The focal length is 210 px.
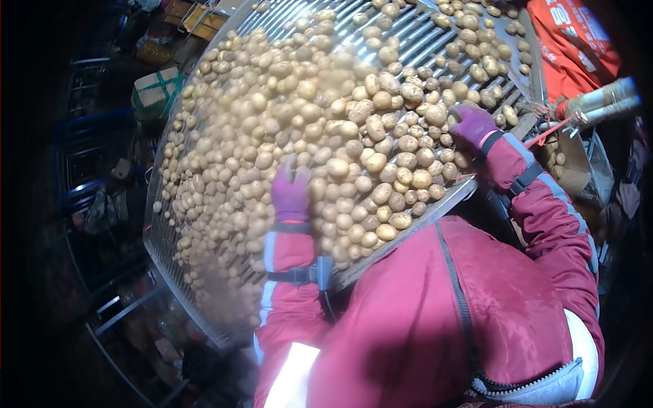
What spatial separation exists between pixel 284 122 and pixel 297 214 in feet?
0.835

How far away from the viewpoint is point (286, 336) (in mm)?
265

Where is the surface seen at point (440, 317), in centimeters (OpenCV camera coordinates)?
(9.7, 10.3, 16.2)

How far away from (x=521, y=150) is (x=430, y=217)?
0.855ft

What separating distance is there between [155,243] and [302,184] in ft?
4.364

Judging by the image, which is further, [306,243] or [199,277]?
[199,277]

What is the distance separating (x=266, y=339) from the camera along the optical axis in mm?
272

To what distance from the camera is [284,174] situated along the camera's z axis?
0.405 metres

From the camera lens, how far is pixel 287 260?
360 mm

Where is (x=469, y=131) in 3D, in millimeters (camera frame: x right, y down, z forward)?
(258, -151, 330)

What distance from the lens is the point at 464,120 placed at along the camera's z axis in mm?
342

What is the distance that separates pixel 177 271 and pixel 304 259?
115.5 centimetres

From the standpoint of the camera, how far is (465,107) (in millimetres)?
347

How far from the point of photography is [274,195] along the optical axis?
1.314 ft

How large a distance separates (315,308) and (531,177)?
1.473ft

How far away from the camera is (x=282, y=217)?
391 mm

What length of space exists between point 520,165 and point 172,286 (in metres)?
1.727

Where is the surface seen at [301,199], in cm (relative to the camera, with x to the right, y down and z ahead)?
(-7.0, -1.9, 39.9)

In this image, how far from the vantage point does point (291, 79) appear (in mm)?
443
